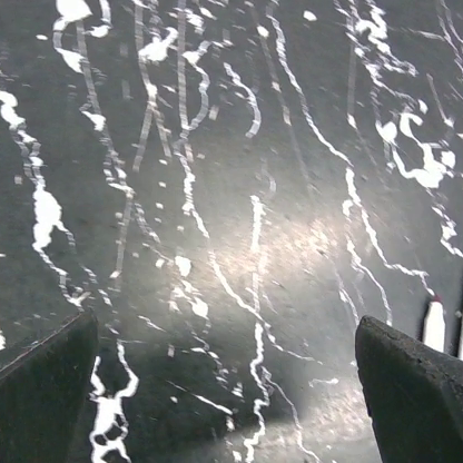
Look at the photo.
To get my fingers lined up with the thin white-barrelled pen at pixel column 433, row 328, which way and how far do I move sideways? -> 99 mm to the right
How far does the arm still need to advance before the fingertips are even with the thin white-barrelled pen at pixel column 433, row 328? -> roughly 32 mm
